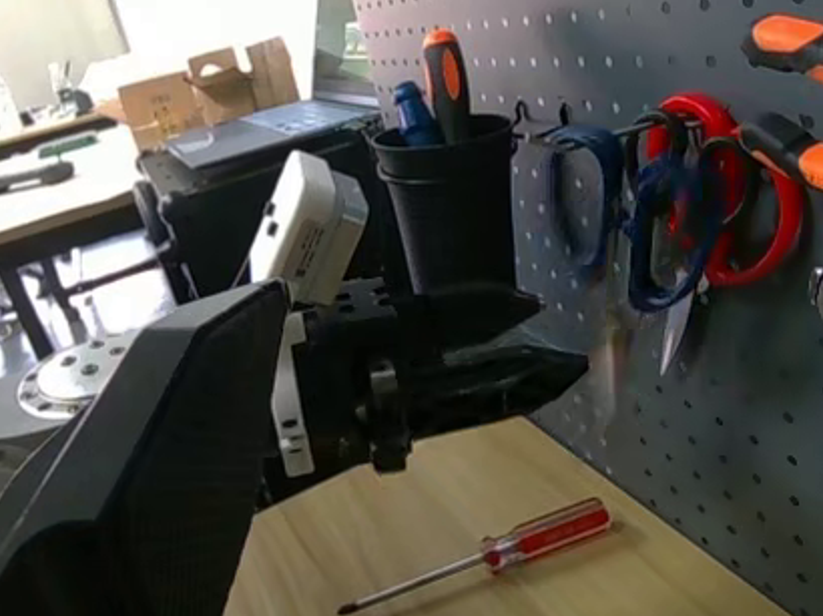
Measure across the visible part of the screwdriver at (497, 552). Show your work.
Physical size ~ 17.7 cm
Edges: (340, 613), (606, 511)
Size in pixels = sqrt((606 - 340)**2 + (613 - 511)**2) = 285 px
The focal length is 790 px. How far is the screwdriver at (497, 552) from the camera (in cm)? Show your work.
Depth = focal length * physical size / size in pixels = 790 * 17.7 / 285 = 49.1 cm
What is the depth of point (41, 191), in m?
1.300
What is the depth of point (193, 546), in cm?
7.4
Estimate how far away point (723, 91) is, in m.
0.332
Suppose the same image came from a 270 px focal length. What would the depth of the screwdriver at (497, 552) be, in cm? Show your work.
Depth = focal length * physical size / size in pixels = 270 * 17.7 / 285 = 16.8 cm
